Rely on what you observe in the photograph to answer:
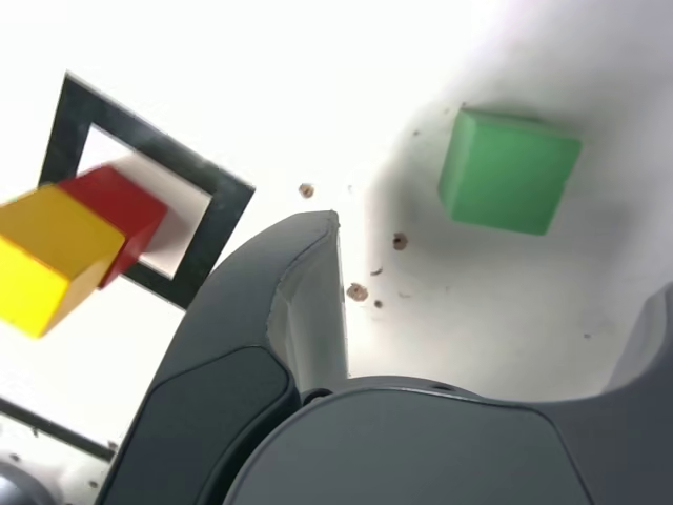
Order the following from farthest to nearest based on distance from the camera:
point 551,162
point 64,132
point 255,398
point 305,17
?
point 64,132
point 305,17
point 551,162
point 255,398

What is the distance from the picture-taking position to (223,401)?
0.066m

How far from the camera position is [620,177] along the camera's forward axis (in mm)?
190

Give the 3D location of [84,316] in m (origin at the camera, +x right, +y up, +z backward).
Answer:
(-0.164, -0.042, -0.269)

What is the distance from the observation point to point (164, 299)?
0.254 meters

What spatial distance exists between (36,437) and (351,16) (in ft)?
1.290

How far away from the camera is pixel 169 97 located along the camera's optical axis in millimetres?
197

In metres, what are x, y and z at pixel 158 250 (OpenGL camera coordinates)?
(-0.102, 0.001, -0.238)

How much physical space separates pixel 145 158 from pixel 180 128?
0.027m

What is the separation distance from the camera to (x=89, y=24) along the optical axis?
18.7cm

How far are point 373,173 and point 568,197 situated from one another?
0.309ft

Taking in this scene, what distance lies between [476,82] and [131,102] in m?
0.164

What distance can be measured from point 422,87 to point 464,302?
11.7 centimetres

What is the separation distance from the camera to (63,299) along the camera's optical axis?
16.2cm

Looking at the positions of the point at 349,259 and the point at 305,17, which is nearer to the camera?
the point at 305,17

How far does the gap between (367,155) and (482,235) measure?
2.83 inches

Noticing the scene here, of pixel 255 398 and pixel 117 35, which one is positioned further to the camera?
pixel 117 35

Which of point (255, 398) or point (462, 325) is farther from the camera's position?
point (462, 325)

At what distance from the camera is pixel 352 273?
23.0 centimetres

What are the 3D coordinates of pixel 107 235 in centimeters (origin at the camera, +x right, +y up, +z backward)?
(-10.1, 0.8, -18.3)

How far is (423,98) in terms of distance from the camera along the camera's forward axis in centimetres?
18.5

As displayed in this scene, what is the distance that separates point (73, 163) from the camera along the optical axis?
0.721ft

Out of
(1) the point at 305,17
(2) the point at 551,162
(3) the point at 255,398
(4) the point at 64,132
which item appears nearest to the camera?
(3) the point at 255,398
